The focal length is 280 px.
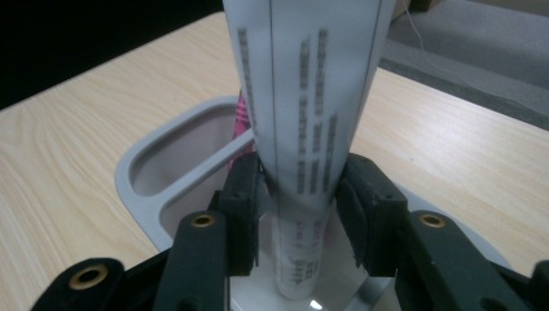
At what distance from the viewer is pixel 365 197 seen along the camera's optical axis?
3.02 inches

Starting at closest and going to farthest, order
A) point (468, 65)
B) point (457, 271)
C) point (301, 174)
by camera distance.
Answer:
1. point (457, 271)
2. point (301, 174)
3. point (468, 65)

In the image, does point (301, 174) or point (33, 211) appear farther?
point (33, 211)

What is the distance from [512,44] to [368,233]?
2036 mm

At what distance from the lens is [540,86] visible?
1296 mm

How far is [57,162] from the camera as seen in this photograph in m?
0.28

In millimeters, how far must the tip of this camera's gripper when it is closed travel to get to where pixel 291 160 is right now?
35

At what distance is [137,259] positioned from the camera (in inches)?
8.35

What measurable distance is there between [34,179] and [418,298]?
33.5 cm

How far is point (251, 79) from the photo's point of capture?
0.209ft

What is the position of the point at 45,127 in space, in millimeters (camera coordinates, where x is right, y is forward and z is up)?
(-259, 317, 31)

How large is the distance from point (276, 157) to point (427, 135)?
251mm

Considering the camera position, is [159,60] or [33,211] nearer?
[33,211]

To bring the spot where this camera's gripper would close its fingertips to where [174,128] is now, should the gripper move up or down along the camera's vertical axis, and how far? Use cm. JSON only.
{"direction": "up", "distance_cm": 1.9}

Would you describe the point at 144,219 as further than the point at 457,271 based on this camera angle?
Yes

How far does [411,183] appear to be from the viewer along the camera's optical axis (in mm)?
243

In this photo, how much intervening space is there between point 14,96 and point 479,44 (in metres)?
1.98

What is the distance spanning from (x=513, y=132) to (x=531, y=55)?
1698 mm

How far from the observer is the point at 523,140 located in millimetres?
267

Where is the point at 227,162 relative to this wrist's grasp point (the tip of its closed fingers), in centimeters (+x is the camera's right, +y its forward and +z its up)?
(-3.0, 1.4, 0.3)

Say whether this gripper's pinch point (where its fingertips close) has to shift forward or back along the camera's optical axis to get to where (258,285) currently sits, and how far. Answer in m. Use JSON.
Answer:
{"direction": "forward", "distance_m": 0.083}

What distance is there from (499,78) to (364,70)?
171.6 cm

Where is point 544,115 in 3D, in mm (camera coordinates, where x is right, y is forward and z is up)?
(1138, 1178, 165)

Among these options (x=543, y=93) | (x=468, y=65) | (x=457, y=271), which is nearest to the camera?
(x=457, y=271)

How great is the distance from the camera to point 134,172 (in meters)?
0.12

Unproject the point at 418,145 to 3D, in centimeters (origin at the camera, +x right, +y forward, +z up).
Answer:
(14.0, 27.0, 0.9)

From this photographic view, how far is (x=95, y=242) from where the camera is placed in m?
0.22
